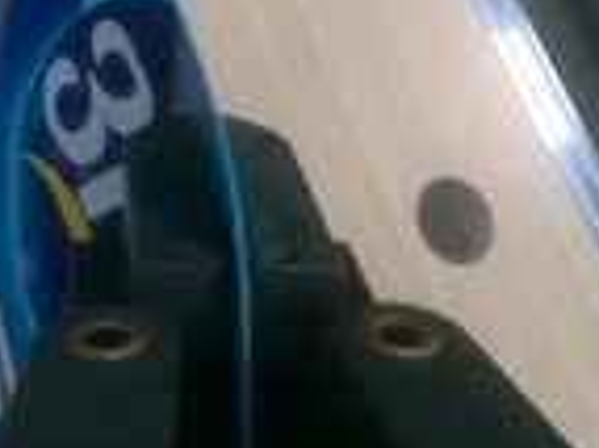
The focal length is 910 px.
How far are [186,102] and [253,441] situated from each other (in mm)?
37

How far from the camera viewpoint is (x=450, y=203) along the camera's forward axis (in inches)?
21.16

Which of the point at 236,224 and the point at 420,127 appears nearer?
the point at 236,224

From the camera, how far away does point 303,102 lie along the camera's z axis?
50.9 cm

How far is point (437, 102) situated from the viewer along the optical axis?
1.801 feet

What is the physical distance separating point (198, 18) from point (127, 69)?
392mm

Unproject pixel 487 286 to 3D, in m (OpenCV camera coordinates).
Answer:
(0.099, 0.033, 0.537)

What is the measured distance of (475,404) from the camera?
0.224ft

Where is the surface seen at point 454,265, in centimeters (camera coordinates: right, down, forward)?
(8.1, 2.1, 52.9)

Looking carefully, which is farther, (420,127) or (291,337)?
(420,127)

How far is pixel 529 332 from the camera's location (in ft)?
1.78

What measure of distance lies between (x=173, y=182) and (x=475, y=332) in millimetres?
449

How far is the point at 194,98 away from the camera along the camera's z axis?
98 mm

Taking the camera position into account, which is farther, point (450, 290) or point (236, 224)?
point (450, 290)

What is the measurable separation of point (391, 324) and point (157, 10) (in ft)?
0.15

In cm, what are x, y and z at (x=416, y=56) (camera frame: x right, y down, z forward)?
(6.6, -9.9, 54.9)

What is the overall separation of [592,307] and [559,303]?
0.02 m

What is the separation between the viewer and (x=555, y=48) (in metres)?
1.47

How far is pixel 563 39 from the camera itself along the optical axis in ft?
4.87

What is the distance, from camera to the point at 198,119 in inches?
3.86
